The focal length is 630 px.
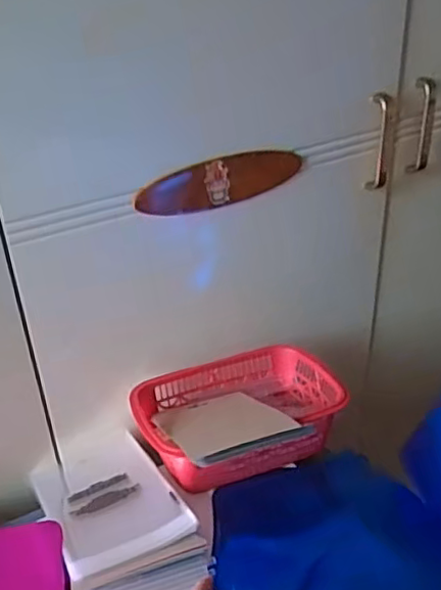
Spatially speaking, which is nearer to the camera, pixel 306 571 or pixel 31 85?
pixel 306 571

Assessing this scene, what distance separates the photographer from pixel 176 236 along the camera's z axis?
780 millimetres

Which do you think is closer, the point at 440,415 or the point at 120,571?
the point at 120,571

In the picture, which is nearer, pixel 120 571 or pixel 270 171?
pixel 120 571

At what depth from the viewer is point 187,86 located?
75.5 centimetres

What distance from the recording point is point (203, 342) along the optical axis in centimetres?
81.4

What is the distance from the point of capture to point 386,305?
906 mm

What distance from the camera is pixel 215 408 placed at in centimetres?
71.1

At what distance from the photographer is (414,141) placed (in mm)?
794

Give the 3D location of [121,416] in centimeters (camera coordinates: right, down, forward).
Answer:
(-12.0, 14.8, 74.9)

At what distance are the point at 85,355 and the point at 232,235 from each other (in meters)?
0.24

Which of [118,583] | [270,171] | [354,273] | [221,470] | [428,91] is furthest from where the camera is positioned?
[354,273]

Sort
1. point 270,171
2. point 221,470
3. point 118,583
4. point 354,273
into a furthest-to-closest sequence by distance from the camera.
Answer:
point 354,273
point 270,171
point 221,470
point 118,583

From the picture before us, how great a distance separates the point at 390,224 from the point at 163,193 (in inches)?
13.39

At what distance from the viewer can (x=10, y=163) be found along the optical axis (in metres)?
0.74

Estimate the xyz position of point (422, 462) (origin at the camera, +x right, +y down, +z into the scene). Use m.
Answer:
(0.206, 0.173, 0.654)

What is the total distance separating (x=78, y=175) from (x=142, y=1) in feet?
0.65

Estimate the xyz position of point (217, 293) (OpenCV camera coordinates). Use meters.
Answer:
(-0.004, 0.000, 0.820)

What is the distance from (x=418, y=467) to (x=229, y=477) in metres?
0.19

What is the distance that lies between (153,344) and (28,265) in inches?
7.00

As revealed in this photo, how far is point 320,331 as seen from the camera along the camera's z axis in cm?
88.6

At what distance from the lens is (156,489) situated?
2.088ft

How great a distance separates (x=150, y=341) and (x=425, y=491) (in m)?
0.35
